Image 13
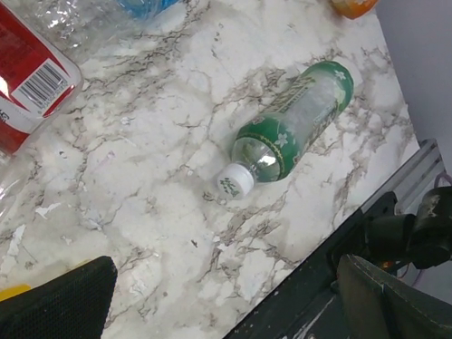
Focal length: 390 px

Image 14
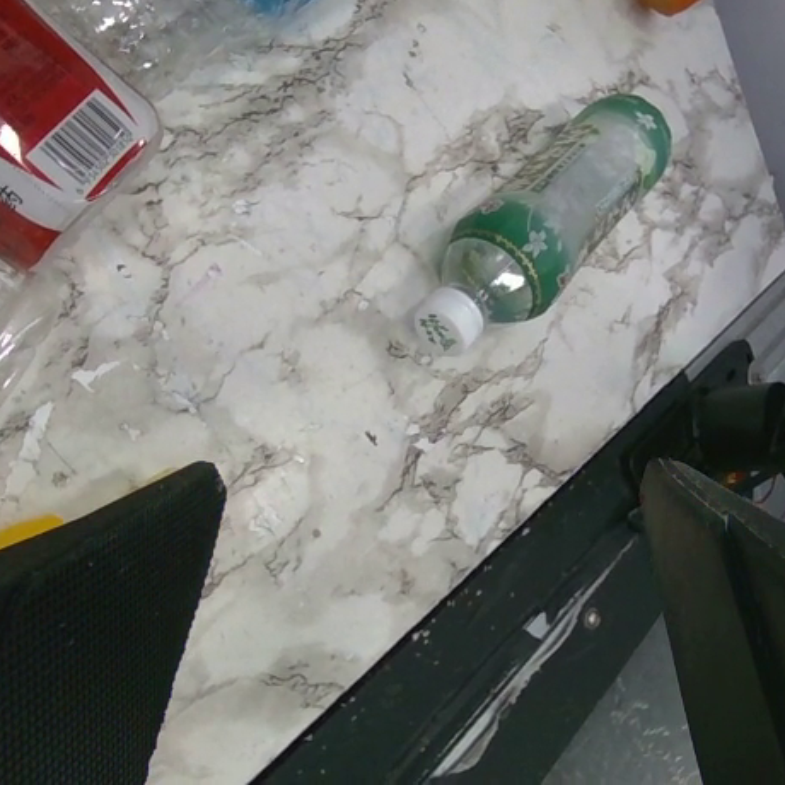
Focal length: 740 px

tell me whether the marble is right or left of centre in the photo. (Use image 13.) left
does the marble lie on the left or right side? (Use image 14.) left
